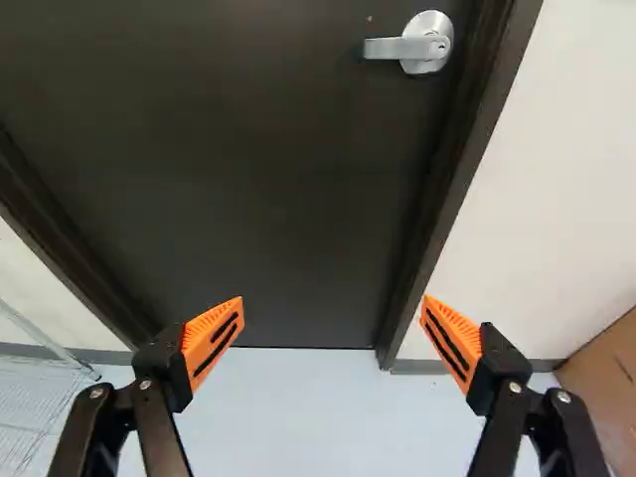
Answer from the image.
**Question:** Which is closer to where the photo was taken from, the silver lever handle at pixel (408, 48) or the spot at pixel (73, 445)?
**Answer:** the spot at pixel (73, 445)

**Question:** Which is at less depth: the spot at pixel (460, 308) or the spot at pixel (181, 150)?
**Answer:** the spot at pixel (181, 150)

**Question:** 38 cm: is the spot at pixel (552, 287) farther than that from the camera? (Y/N)
**Answer:** Y

**Question:** Check the photo: how much farther is the spot at pixel (290, 269) than the spot at pixel (141, 47)?
**Answer:** 33.5 cm

**Question:** distance camera the spot at pixel (217, 224)
**Answer:** 62.2 cm

**Question:** Any idea how far the spot at pixel (73, 445) is from the silver lever handle at pixel (408, 48)?
**Answer:** 51.3 cm

**Question:** How far is the spot at pixel (141, 47) away from the spot at pixel (552, 287)?
**Answer:** 107.8 cm

**Question:** Measure the straight-line distance from the spot at pixel (181, 150) to the spot at pixel (217, 224).
**Answer:** 18.9 cm

